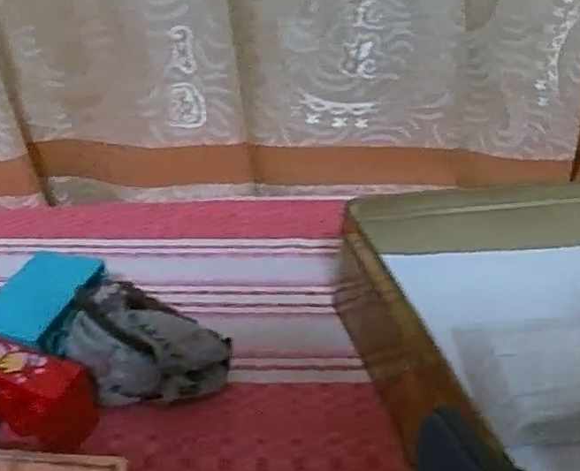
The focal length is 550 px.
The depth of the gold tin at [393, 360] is 20 centimeters.
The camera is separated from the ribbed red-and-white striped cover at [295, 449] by 19 centimeters.
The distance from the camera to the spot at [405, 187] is 40 centimeters.
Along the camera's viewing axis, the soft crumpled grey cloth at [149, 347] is 20 centimeters out.
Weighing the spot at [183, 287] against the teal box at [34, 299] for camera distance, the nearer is the teal box at [34, 299].
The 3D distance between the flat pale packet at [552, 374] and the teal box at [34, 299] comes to 22 centimeters.
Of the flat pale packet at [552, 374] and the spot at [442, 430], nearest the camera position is the spot at [442, 430].
